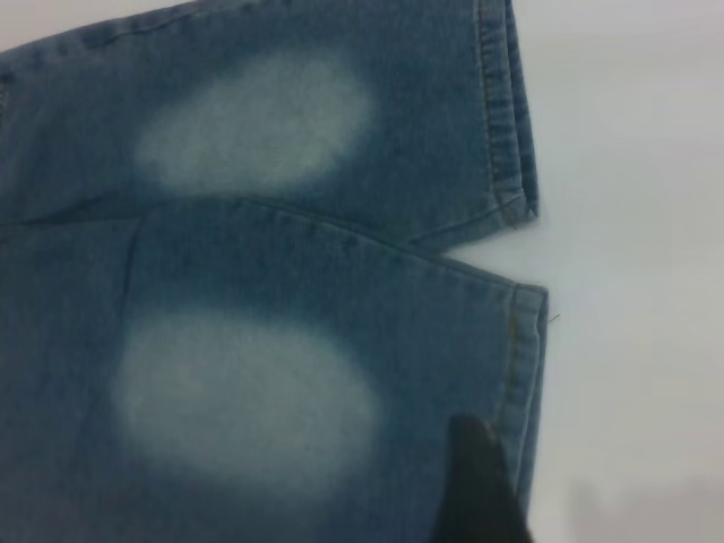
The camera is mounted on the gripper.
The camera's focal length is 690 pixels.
Less than 160 mm between the lens and pixel (507, 171)? -> No.
Measure how far pixel (629, 144) and pixel (360, 161) are from each other. Use millimeters. Digits only. -> 156
Which is farther away in this picture, pixel (360, 161) or pixel (433, 491)? -> pixel (360, 161)
